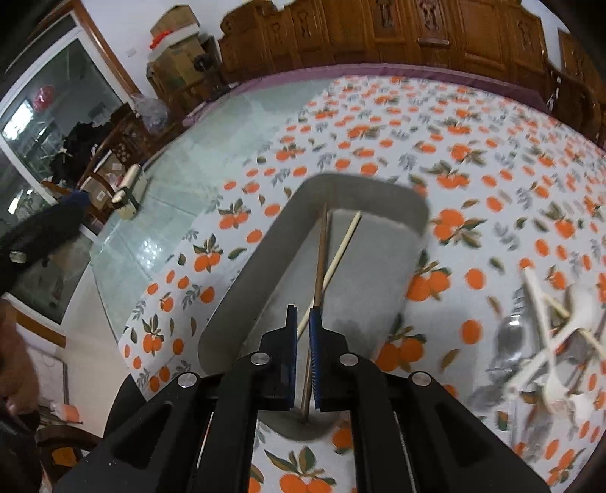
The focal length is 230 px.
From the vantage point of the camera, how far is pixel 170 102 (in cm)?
121.7

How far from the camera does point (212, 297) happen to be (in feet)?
0.831

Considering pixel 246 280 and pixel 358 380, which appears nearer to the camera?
pixel 358 380

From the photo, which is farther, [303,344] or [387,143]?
[387,143]

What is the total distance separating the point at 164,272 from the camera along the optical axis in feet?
1.008

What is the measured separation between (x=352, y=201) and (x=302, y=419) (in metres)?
0.211

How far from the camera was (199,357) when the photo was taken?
6.17 inches

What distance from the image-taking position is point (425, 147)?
0.877 ft

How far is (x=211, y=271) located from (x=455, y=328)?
269 mm

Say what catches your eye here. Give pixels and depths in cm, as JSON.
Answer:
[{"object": "pale chopstick", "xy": [343, 245], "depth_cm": 22.9}, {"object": "grey tray", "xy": [242, 288], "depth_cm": 19.2}, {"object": "dark chopstick", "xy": [320, 262], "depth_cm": 22.4}]

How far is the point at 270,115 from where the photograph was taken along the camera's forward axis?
49.0 centimetres

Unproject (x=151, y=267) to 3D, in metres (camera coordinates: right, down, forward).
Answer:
(-0.254, 0.019, 0.337)

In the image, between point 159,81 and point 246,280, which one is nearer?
point 246,280

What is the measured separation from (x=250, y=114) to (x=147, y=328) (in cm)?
56.8

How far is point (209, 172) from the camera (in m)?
0.431

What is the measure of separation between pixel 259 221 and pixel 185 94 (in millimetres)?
1681

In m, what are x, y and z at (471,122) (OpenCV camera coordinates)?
(0.289, -0.227, 0.268)

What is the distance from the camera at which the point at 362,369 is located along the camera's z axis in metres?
0.073
